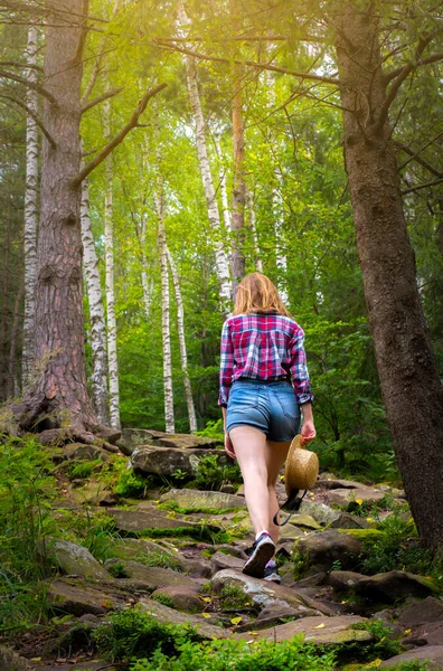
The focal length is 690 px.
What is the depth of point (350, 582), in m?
4.594
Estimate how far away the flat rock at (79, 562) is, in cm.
397.9
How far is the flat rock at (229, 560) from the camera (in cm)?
513.7
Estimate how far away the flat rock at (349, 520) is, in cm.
619.1
